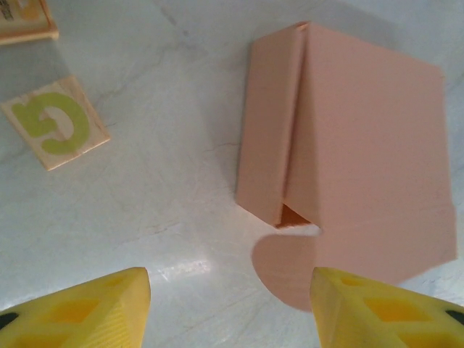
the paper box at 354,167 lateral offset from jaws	right: 7 centimeters
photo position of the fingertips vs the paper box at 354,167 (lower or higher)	lower
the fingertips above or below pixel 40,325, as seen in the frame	above
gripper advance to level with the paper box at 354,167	7 centimeters
